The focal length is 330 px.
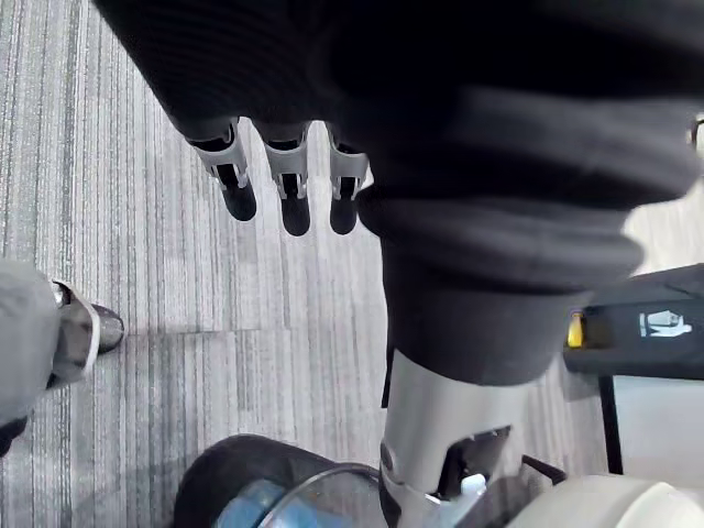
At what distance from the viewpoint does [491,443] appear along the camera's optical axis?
75 millimetres

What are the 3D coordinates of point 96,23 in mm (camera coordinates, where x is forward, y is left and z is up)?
(475, 381, 363)

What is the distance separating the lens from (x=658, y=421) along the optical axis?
1320mm

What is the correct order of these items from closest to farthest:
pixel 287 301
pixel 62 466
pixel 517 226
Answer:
pixel 517 226 → pixel 62 466 → pixel 287 301

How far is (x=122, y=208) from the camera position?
45.9 cm

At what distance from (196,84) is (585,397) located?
142.0cm

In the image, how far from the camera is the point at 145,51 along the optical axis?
0.063 meters

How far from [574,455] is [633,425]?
0.525 meters

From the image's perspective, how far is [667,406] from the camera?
4.259 ft

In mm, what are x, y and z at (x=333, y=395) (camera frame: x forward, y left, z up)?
(591, 47, -213)

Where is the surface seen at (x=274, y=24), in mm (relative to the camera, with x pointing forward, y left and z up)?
(53, 14, 40)

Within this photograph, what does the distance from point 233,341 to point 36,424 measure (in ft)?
0.764

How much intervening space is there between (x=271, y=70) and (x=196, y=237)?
1.636 feet

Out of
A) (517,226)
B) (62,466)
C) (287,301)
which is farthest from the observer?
(287,301)

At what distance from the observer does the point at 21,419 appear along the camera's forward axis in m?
0.208

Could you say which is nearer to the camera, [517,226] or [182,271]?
[517,226]

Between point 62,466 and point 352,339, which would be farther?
point 352,339

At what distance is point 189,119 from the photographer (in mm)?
85

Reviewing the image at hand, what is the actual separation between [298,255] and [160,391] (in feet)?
0.934

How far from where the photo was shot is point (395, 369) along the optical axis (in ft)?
0.250

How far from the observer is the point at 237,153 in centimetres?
13.3

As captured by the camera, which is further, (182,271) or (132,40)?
(182,271)

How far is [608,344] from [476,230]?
57.24 inches
